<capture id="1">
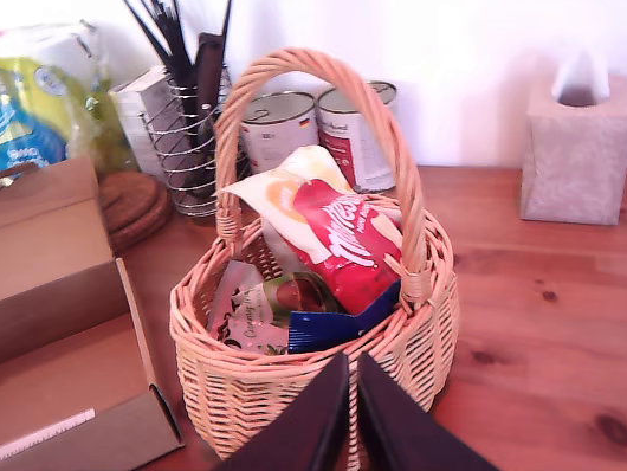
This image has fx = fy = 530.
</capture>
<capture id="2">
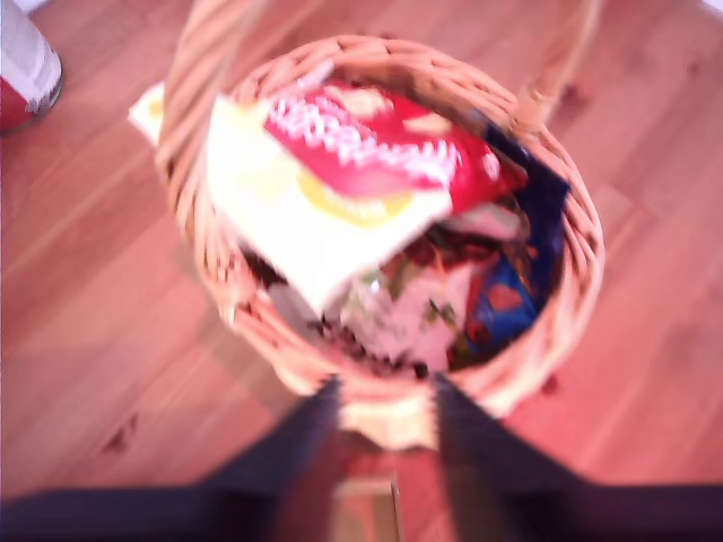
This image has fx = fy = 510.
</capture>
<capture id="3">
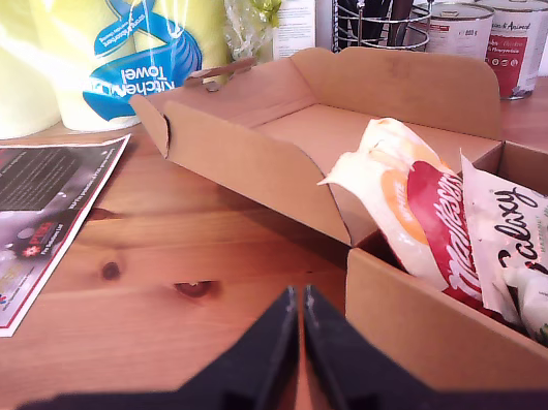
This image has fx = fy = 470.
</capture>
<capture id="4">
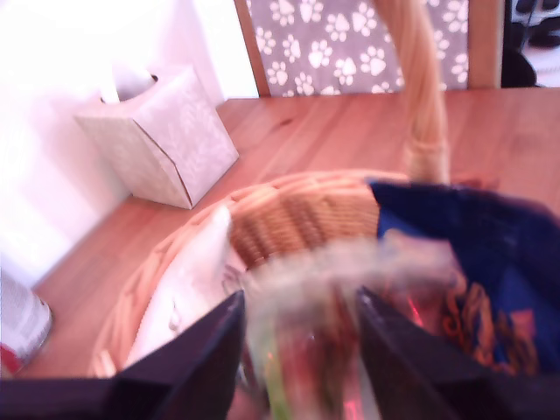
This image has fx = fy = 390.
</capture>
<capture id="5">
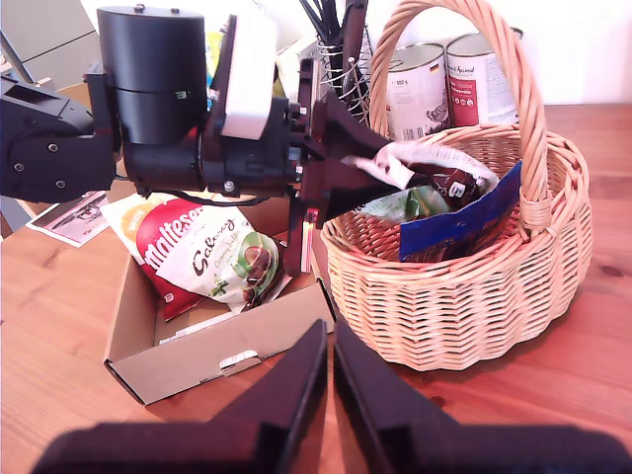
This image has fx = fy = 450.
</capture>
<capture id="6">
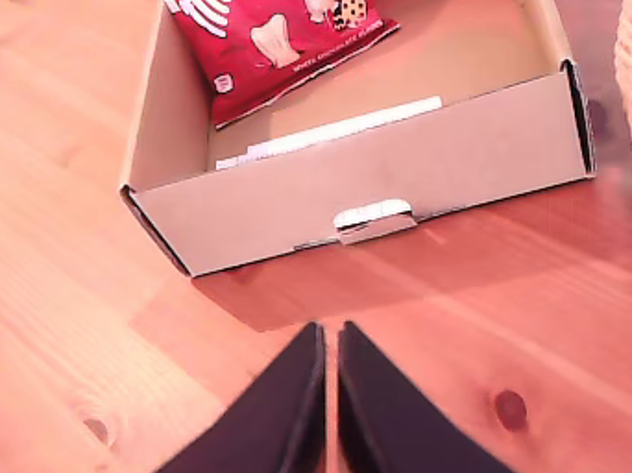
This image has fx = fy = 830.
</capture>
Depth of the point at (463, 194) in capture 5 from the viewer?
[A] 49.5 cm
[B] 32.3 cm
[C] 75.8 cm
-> B
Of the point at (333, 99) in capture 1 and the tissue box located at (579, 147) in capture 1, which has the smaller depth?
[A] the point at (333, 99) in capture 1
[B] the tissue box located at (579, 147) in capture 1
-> B
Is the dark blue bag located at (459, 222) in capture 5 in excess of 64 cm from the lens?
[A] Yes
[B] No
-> B
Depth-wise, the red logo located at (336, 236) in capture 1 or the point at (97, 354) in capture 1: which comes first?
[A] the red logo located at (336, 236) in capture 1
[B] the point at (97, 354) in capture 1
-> A
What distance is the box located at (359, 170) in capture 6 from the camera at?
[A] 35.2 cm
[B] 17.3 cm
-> A
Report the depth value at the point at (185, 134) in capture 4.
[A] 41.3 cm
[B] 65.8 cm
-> A
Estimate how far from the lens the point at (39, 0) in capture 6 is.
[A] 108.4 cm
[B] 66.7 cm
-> B
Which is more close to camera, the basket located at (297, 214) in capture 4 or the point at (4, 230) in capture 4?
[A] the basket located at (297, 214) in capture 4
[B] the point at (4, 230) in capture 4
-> A
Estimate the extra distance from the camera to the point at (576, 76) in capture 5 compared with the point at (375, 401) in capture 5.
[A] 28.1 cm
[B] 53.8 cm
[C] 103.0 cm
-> B
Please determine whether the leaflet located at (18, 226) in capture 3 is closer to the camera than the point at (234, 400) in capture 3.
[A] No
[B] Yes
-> A
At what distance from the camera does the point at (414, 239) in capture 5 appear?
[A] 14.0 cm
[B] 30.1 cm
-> B
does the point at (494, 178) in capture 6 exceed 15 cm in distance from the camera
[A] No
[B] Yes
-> B
